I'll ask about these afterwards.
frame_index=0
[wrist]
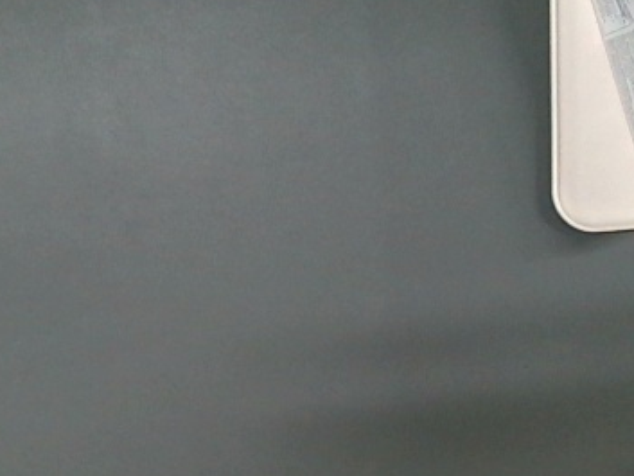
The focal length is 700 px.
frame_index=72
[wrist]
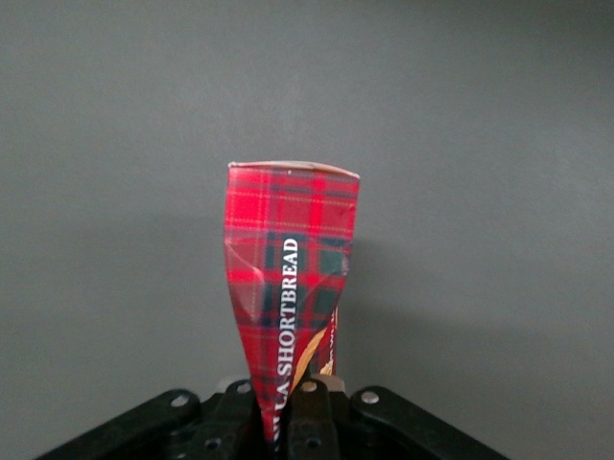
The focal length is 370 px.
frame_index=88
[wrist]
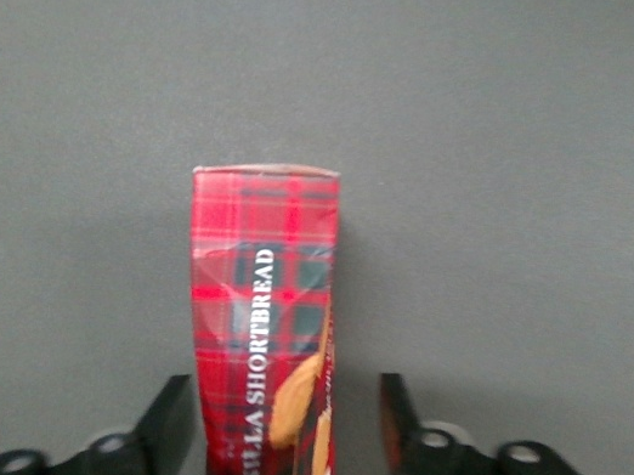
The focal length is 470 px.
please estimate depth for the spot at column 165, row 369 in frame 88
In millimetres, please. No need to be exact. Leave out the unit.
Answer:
218
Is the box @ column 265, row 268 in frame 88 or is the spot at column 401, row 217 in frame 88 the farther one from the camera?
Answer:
spot at column 401, row 217 in frame 88
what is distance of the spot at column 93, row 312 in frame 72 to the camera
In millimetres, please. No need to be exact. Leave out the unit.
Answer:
341
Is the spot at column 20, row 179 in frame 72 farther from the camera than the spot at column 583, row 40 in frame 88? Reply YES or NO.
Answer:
YES
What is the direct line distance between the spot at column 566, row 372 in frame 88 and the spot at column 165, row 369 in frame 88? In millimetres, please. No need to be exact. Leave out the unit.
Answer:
191
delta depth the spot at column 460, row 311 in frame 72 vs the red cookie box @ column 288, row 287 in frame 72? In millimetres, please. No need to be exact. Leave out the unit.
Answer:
227
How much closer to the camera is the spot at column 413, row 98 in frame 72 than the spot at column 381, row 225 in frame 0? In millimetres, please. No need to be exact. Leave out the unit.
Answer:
237
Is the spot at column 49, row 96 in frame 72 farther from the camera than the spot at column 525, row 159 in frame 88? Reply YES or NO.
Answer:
YES
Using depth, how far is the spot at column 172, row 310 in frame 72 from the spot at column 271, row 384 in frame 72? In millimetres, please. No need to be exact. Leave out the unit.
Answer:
259
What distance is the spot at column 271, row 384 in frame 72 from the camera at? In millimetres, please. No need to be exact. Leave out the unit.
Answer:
111
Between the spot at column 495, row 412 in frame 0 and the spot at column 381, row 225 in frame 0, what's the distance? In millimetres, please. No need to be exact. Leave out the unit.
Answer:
184
